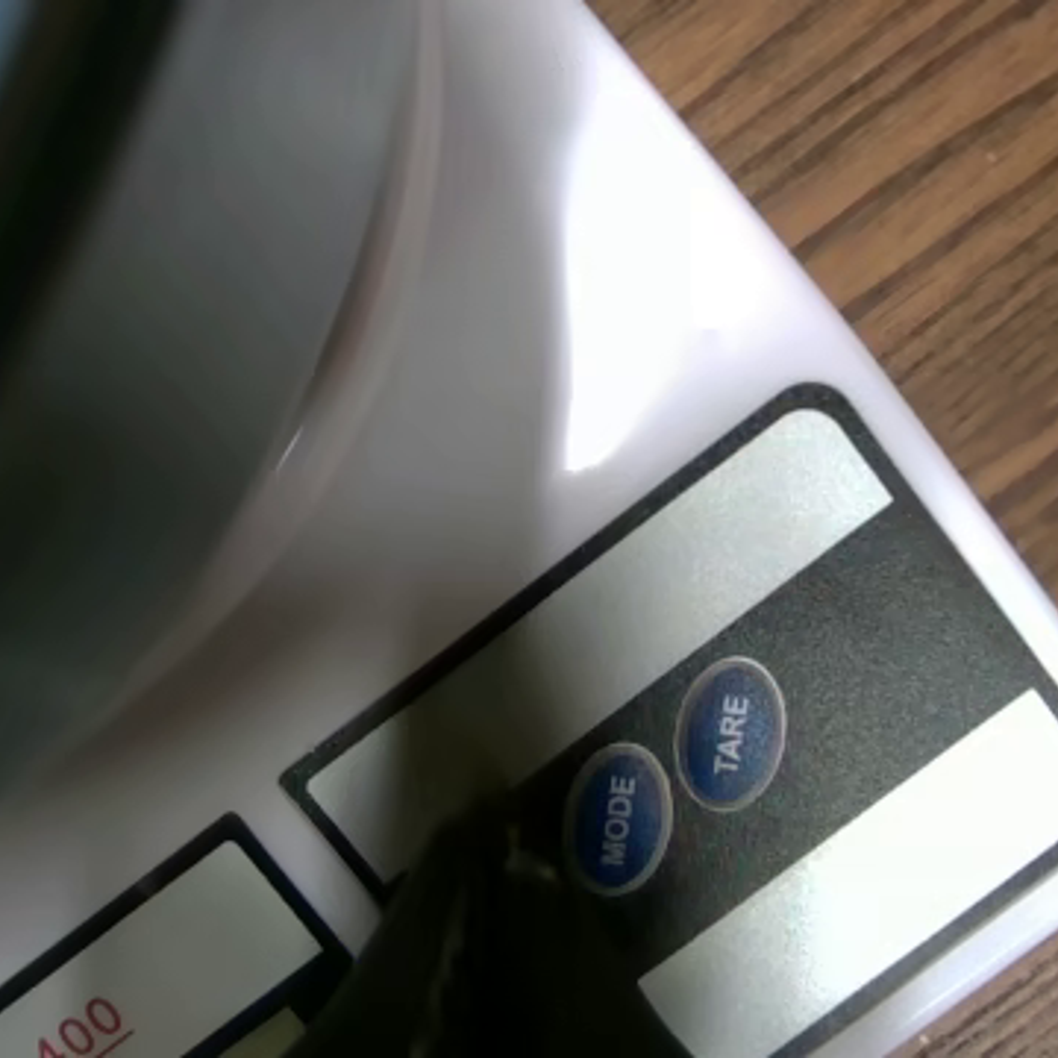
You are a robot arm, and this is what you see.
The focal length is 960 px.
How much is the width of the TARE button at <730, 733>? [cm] Approx. 1.1 cm
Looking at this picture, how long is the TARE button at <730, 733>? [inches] Approx. 0.6 in
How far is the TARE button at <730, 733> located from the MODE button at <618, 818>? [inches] Approx. 0.6 in
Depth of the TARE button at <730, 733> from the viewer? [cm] Approx. 9.7 cm
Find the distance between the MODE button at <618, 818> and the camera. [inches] Approx. 3.8 in
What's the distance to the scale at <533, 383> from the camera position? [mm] Approx. 96 mm
